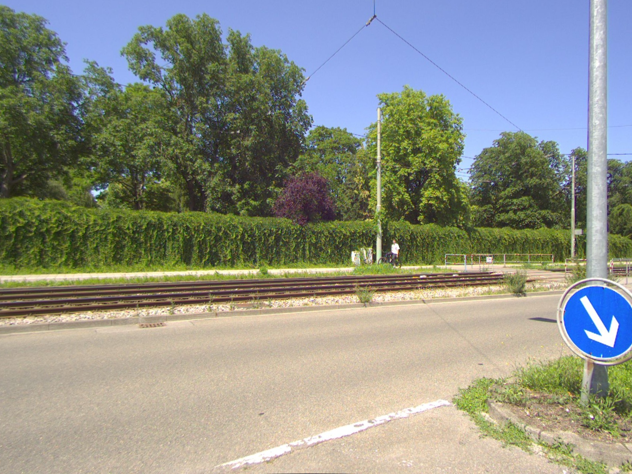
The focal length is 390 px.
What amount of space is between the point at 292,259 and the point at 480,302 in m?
14.4

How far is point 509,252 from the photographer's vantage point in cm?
3547

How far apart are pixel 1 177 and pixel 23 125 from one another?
505cm

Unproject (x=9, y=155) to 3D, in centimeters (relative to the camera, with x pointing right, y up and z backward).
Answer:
(-2167, 557, -2740)

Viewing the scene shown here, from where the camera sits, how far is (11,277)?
45.3 feet

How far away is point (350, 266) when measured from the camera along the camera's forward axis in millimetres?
20730

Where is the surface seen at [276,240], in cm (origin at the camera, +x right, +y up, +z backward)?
(-236, -21, -2302)

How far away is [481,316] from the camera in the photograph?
8.23 meters

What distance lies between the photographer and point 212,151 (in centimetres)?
2842

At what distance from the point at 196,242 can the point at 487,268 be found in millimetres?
17948

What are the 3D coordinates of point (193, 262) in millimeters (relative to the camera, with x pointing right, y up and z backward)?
(-6484, -1279, -20511)

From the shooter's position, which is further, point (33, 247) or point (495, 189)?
point (495, 189)

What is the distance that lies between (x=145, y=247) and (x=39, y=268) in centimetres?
436

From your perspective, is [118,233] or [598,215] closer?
[118,233]

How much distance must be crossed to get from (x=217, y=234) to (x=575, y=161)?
129ft

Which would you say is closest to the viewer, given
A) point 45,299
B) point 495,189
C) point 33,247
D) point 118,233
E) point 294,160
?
point 45,299

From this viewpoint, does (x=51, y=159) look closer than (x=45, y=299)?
No

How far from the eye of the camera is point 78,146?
25165mm

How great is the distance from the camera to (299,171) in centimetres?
2432

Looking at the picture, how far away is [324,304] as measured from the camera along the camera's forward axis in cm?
951

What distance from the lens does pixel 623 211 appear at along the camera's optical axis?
4806 centimetres

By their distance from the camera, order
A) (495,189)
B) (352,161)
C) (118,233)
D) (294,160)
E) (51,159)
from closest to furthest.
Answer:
(118,233) → (51,159) → (294,160) → (352,161) → (495,189)

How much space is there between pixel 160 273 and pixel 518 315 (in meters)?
12.8
